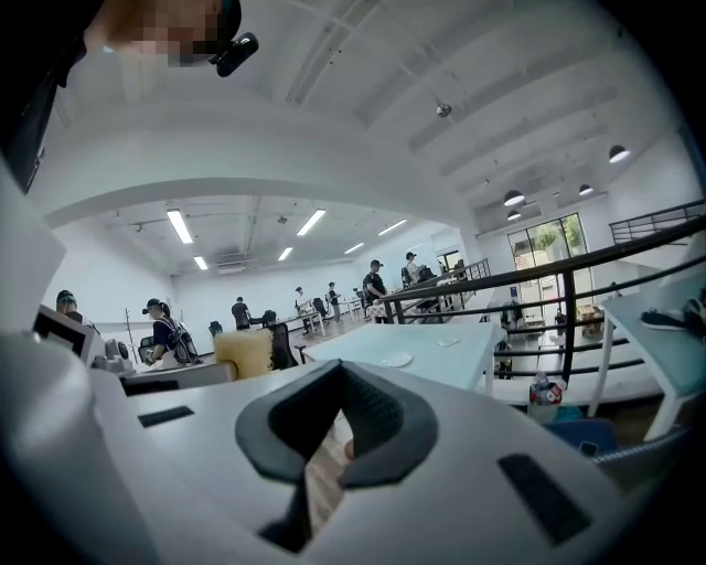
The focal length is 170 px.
How far away from the viewer does point <292, 179> sit? 4.1 feet or so.
In this picture, how far from the camera is point <372, 228>? Somewhere near 18.2 feet.
How far does point <245, 254> lie from the point of view of this shot? It's about 17.1 feet away.
Tell me if point <410, 226> is nearer to the camera than 40 feet. yes
Less than 24 feet from the camera: is that where point <284, 226> is? yes
